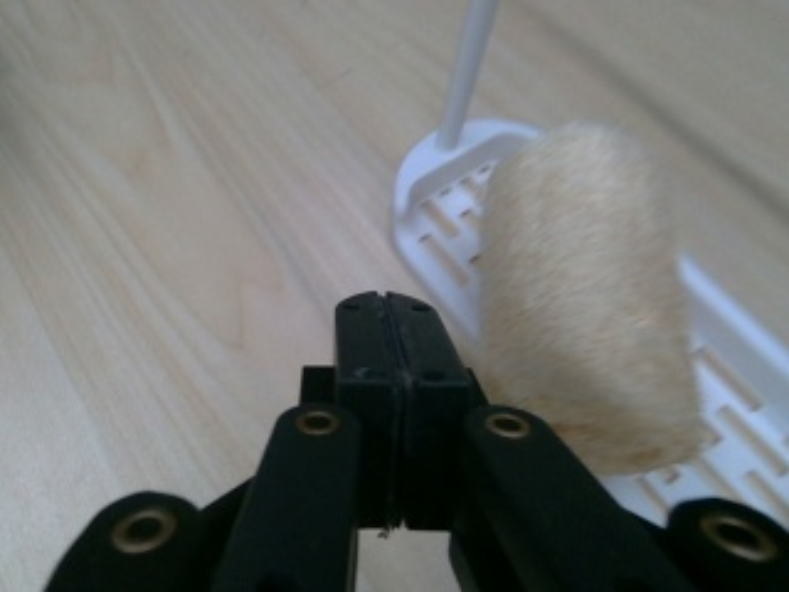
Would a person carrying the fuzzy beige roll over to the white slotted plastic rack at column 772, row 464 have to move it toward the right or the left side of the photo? right
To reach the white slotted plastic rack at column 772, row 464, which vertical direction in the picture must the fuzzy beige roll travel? down
